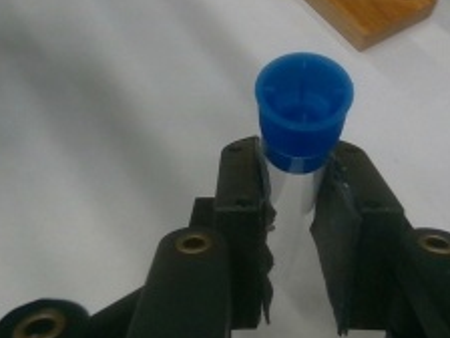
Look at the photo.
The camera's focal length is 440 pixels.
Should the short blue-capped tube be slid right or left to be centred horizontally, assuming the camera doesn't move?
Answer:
Left
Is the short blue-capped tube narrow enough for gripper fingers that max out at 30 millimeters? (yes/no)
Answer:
Yes
